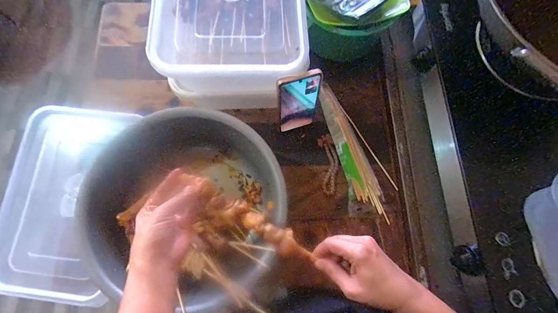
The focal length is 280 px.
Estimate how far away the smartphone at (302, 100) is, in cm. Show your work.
Opposite edges: (319, 69), (281, 131)
Physical size across the view ≈ 13.6 cm
Size in the image = √((319 − 281)² + (131 − 69)²) = 73 px
Distance = focal length × physical size ÷ size in the image = 280 × 13.6 ÷ 73 = 52.2 cm
